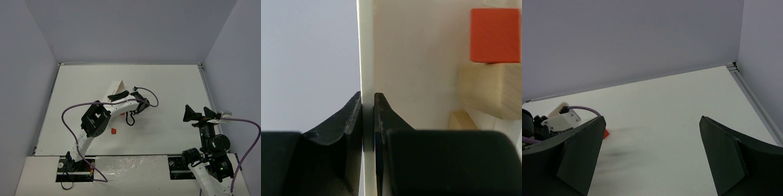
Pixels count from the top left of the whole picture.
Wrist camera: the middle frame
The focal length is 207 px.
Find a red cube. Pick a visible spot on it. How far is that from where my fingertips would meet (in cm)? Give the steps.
Where the fingertips would meet: at (370, 96), depth ≈ 14.9 cm
Red cube: at (494, 34), depth ≈ 16.0 cm
Ahead = object depth − fingertip depth = 16.0 − 14.9 = 1.1 cm
Right of the fingertips ≈ 9.8 cm
Down from the fingertips ≈ -4.7 cm
Total distance = √(ahead² + right² + down²) = √(1.1² + 9.8² + (-4.7)²) = 10.9 cm
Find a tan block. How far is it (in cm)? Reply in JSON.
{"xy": [493, 89], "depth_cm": 16.1}
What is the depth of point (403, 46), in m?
0.174
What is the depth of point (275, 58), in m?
0.566
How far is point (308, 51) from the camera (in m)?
0.580
